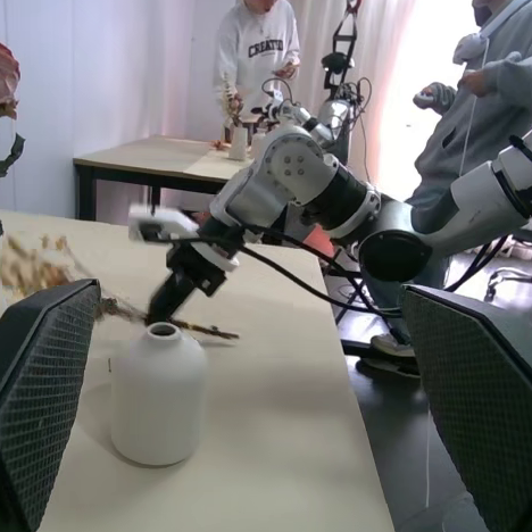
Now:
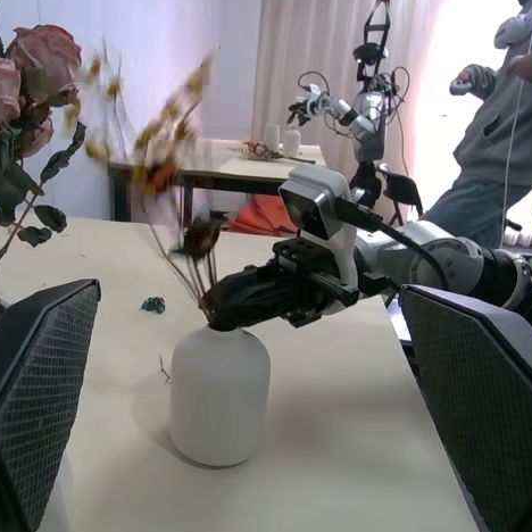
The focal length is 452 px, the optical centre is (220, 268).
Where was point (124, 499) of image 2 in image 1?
[60, 499]
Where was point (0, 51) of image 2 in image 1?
out of view
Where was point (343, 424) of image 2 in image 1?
[281, 426]
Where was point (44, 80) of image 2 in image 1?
out of view
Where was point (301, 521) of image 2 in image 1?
[231, 518]
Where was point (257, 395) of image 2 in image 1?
[193, 397]
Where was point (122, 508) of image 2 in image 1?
[56, 507]
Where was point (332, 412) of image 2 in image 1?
[271, 414]
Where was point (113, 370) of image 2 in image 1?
hidden
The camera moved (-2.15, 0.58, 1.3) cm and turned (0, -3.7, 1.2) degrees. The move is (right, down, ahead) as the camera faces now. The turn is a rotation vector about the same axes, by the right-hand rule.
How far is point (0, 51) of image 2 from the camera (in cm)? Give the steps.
In image 1: out of view, so can't triangulate
Depth ≈ 20.5 cm
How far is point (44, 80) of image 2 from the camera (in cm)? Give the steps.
In image 1: out of view, so can't triangulate
Depth ≈ 20.7 cm
